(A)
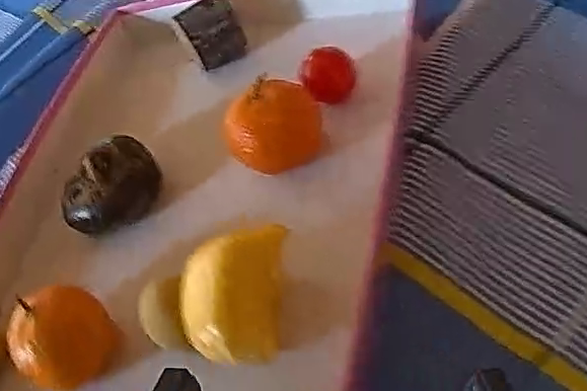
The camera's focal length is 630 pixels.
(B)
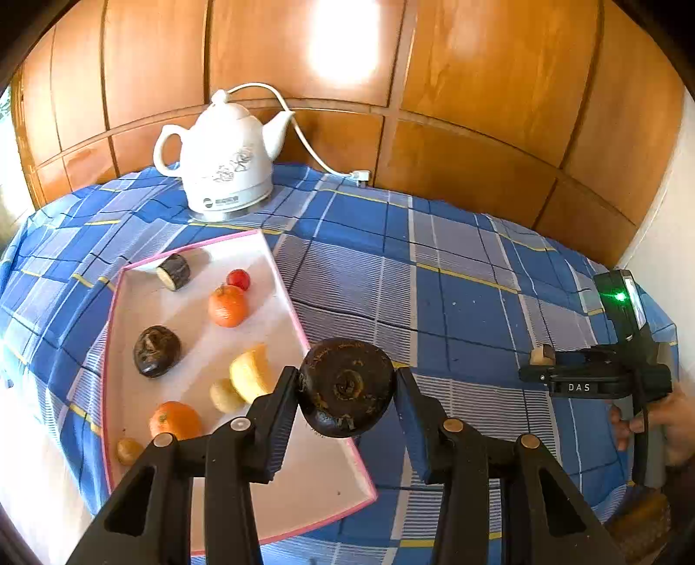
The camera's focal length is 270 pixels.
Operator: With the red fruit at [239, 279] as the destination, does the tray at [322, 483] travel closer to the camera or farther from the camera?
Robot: farther
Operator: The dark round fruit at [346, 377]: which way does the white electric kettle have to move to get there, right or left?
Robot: right
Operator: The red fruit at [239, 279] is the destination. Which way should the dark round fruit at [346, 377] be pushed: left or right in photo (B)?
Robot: left
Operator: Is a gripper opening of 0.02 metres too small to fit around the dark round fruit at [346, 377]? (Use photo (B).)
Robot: yes
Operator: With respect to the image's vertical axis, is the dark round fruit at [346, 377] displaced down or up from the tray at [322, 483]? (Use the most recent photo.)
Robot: up
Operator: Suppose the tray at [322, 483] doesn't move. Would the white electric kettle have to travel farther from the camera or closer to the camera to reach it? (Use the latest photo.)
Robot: closer
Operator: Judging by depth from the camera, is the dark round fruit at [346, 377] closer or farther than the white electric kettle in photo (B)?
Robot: closer
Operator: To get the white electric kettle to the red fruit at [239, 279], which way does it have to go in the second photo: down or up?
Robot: down
